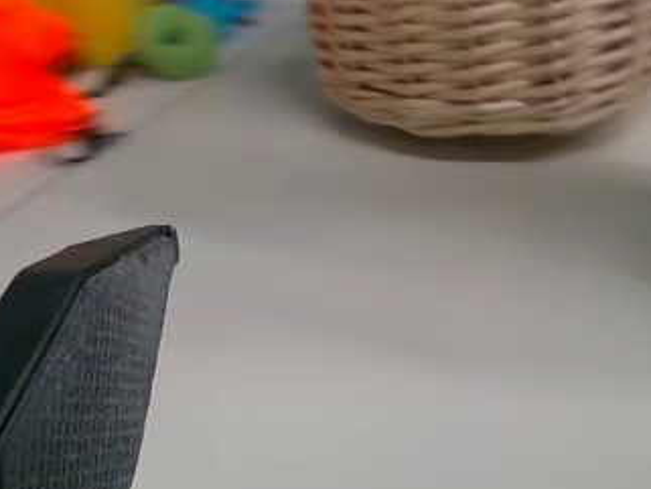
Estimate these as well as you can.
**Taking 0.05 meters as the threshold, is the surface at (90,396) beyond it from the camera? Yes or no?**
Yes

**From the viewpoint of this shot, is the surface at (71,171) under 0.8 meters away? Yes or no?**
Yes

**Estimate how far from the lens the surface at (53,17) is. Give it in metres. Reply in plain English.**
Along the camera's viewing axis, the surface at (53,17) is 0.493 meters out.

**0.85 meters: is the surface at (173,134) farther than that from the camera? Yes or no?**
No

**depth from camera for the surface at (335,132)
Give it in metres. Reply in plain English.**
In this image, the depth of the surface at (335,132) is roughly 0.414 meters.

